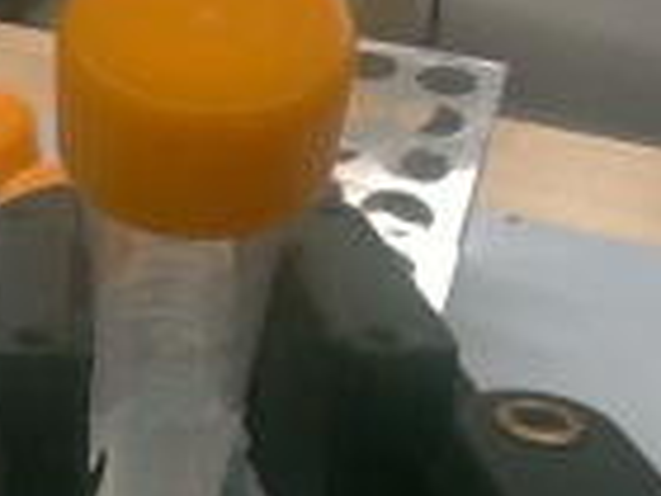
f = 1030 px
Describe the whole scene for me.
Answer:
A clear plastic tube with a large orange screw cap sits between two dark gripper jaws. Behind it is a shiny metal rack or plate with round holes, resting near a light wood surface and a pale grey-blue area. More orange is partly visible at the left edge.
The spot at column 649, row 413: less than 670 millimetres from camera? (Y/N)
Answer:
Y.
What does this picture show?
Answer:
A close-up of an orange-capped clear plastic tube between dark gripper jaws, with a shiny perforated metal piece behind it.
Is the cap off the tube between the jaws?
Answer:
No, it's on the tube.
